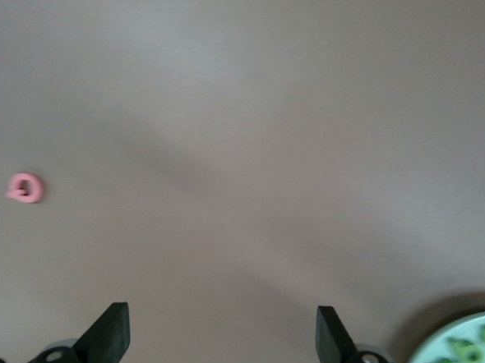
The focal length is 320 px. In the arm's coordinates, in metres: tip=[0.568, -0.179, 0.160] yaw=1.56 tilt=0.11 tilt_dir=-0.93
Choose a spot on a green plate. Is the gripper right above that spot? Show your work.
Green plate: pixel (458, 349)
Going straight down, the gripper lands at: (246, 237)
Error right in the picture ≈ 0.205 m
Error up in the picture ≈ -0.107 m
Picture right, in the arm's axes = (cos(yaw), sin(yaw)) = (cos(1.56), sin(1.56)) = (0.011, 1.000)
Picture up, in the arm's axes = (-sin(yaw), cos(yaw)) = (-1.000, 0.011)
Move = error right * picture right + error up * picture up = 0.205 * (0.011, 1.000) + (-0.107) * (-1.000, 0.011) = (0.109, 0.204) m
New position = tip + move = (0.568, -0.179) + (0.109, 0.204) = (0.677, 0.025) m
Distance to move = sqrt(0.109^2 + 0.204^2) = 0.231 m
Lined up (within 0.02 m)? 0.231 >= 0.02, so no
